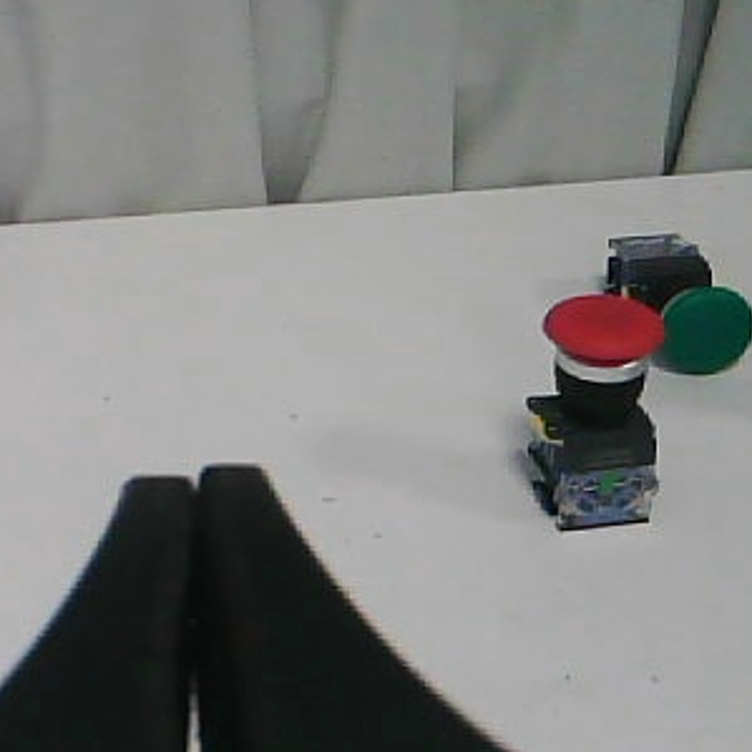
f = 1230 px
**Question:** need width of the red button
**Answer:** 3.7 cm

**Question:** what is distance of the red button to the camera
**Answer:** 40.7 cm

